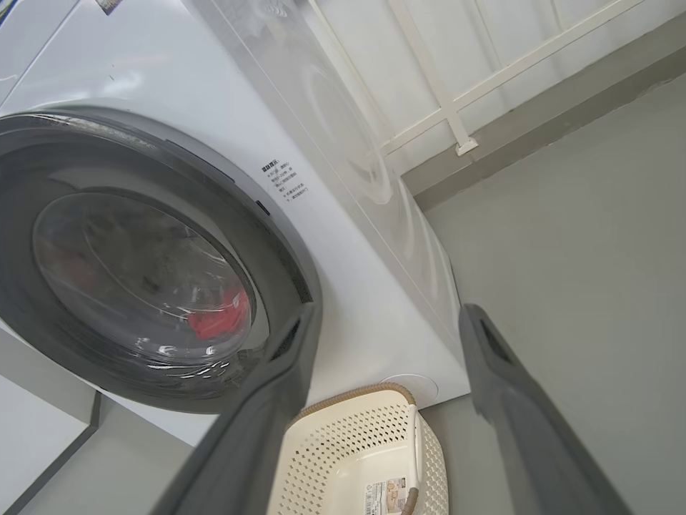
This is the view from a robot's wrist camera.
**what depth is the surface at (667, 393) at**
About 16.3 in.

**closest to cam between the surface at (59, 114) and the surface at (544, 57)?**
The surface at (59, 114).

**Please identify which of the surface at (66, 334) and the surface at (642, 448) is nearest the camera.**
The surface at (642, 448).

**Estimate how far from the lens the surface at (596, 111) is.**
About 40.5 in.

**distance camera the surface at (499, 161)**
About 45.7 in.

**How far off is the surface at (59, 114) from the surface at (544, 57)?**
About 51.1 in.

